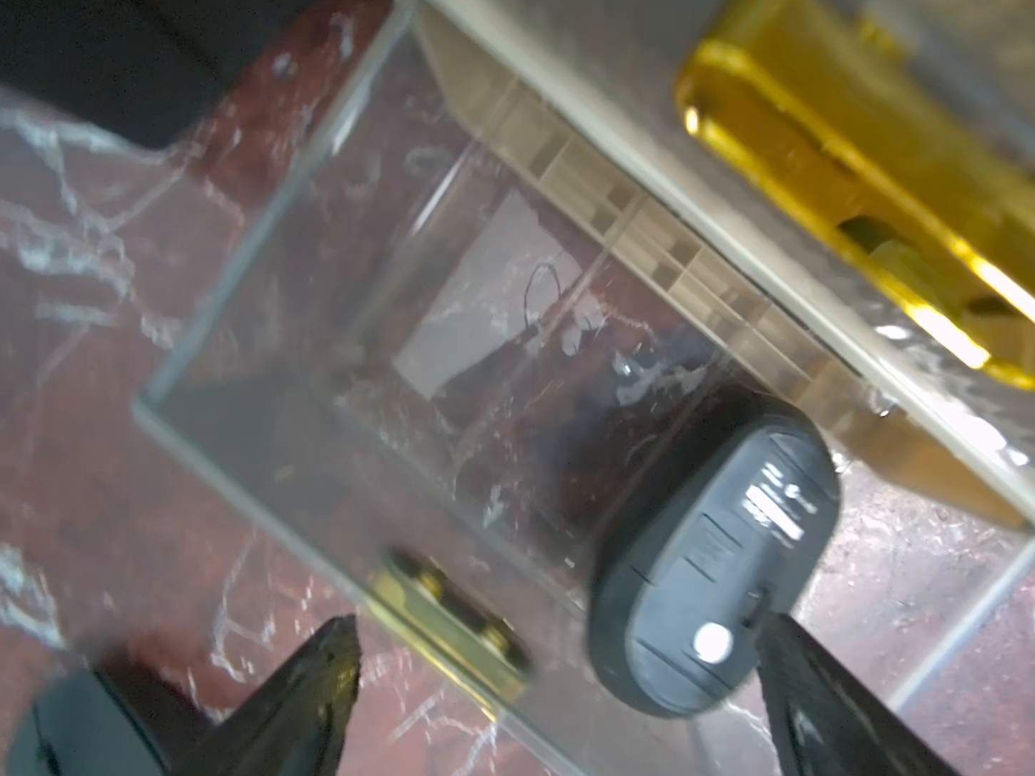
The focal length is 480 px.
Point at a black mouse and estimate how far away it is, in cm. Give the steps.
Position in the image: (712, 552)
Opposite edges: (620, 698), (798, 410)
Size in the image = sqrt((798 - 620)^2 + (698 - 410)^2) = 339 px
Real size: about 10.0 cm
Distance = focal length * real size / size in the image = 480 * 10.0 / 339 = 14.2 cm
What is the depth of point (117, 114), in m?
0.15
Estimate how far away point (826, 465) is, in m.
0.15
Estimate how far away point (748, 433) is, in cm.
14.3
